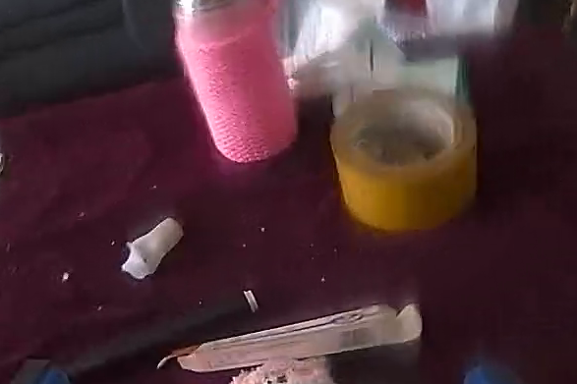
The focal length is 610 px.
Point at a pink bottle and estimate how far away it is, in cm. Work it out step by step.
Location: (241, 70)
Endpoints: (180, 61), (279, 42)
Apparent size = sqrt((279 - 180)^2 + (61 - 42)^2) = 101 px
True size: about 7.9 cm
Distance = focal length * true size / apparent size = 610 * 7.9 / 101 = 47.7 cm
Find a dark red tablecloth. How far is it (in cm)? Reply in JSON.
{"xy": [539, 256], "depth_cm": 35.9}
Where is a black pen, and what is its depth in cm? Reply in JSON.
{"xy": [162, 334], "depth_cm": 38.6}
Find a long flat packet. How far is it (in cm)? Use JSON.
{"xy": [294, 334], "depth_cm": 32.6}
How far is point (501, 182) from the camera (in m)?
0.42
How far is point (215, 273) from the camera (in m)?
0.42
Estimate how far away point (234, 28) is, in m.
0.43
